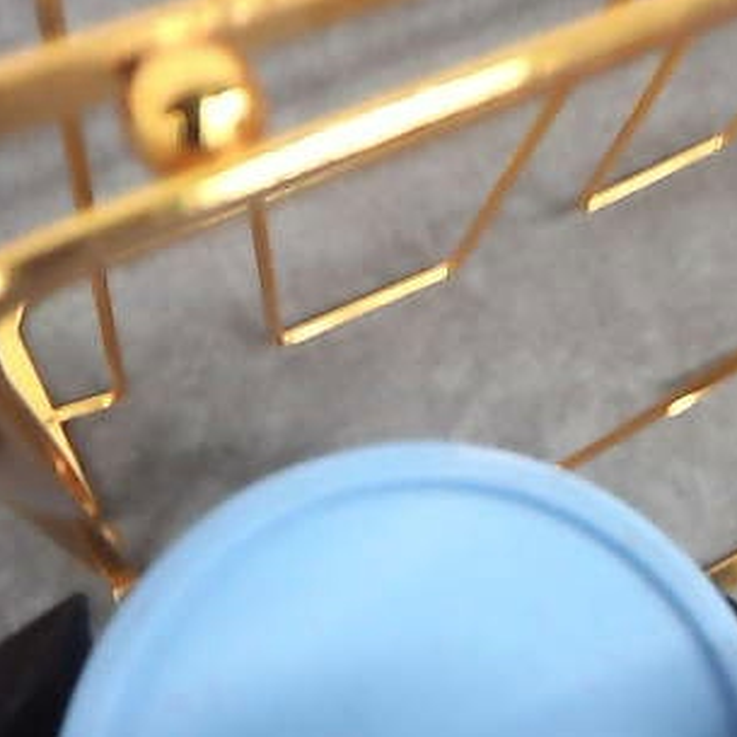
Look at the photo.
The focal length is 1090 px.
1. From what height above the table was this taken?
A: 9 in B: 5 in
A: 9 in
